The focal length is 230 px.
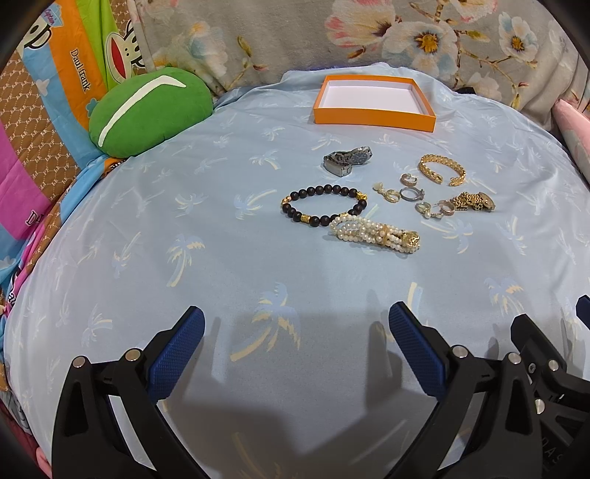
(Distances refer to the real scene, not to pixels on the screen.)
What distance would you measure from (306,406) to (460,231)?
17.5 centimetres

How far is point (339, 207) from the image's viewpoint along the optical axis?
195 millimetres

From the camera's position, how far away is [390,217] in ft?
0.58

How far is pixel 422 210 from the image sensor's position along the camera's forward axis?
0.18 m

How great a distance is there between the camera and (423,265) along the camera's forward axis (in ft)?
0.47

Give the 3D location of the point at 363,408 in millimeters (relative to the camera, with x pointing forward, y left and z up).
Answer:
(90, -36, -87)

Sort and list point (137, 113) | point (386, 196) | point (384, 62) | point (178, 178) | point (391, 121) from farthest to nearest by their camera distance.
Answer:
point (384, 62) → point (137, 113) → point (391, 121) → point (178, 178) → point (386, 196)

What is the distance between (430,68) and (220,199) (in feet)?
2.04

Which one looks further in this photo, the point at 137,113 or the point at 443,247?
the point at 137,113

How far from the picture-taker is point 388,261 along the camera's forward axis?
0.492ft

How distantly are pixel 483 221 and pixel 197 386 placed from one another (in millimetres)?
264

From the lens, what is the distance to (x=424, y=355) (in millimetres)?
71

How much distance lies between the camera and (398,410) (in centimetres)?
8.4

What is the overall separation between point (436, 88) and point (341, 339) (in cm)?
55.3

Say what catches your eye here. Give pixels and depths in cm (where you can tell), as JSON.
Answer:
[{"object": "silver watch", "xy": [346, 160], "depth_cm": 23.4}, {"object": "pearl bracelet", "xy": [374, 234]}, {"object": "gold watch", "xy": [473, 202], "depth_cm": 16.5}, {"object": "green plush cushion", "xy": [147, 110], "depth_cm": 40.3}, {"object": "black bead bracelet", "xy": [325, 205]}, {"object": "gold cuff bangle", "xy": [442, 170]}]

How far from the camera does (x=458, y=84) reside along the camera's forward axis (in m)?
0.40

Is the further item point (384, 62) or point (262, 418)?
point (384, 62)

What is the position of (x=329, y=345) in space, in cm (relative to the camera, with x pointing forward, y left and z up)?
(11.8, -1.9, -6.0)
